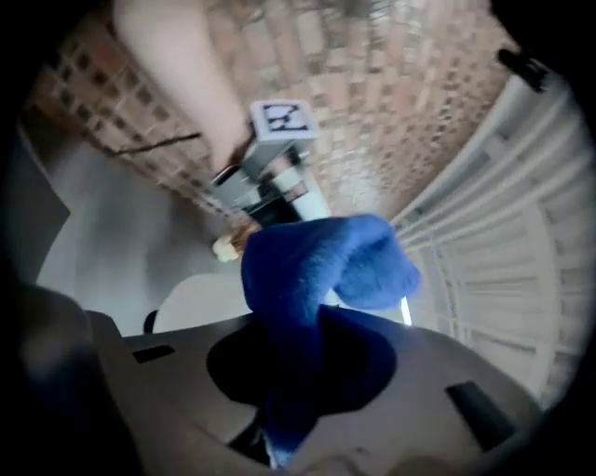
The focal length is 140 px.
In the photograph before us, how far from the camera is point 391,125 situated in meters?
0.418

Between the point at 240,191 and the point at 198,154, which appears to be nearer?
the point at 240,191

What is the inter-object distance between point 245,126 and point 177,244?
417 mm

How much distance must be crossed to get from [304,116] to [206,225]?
0.548m

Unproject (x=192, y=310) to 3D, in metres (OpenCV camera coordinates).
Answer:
(-0.313, 0.222, 0.328)

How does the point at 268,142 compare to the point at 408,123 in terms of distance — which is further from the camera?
the point at 408,123

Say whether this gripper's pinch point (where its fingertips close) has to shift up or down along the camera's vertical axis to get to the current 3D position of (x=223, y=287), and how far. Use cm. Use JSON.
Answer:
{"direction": "down", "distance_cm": 15.6}

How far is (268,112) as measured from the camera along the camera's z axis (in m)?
0.114

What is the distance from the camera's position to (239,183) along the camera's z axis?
13.9 centimetres

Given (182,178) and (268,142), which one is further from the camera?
(182,178)

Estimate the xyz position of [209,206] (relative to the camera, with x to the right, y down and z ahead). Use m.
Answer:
(-0.475, -0.157, 0.676)

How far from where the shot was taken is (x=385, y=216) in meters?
1.673

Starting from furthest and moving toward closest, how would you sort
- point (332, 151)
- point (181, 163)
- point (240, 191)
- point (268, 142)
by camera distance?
point (332, 151), point (181, 163), point (240, 191), point (268, 142)

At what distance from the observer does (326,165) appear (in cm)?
61.4

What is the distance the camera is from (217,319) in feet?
1.357

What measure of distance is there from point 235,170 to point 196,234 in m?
0.435

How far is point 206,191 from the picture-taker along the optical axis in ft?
1.868

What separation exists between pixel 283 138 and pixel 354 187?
33.67 inches

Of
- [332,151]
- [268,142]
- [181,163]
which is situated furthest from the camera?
[332,151]

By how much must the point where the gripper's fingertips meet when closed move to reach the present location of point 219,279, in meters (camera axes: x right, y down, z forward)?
(-0.305, 0.119, 0.394)

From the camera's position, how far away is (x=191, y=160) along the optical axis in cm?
39.1

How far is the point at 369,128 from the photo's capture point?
43.7 centimetres

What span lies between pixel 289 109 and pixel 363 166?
2.264 ft

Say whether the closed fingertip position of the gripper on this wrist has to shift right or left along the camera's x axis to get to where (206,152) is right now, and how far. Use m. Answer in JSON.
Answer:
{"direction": "left", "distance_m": 0.307}

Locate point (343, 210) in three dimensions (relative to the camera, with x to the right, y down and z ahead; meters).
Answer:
(0.391, -0.222, 1.181)

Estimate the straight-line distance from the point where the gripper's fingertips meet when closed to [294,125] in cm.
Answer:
16.6

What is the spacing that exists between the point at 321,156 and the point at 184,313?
0.743 metres
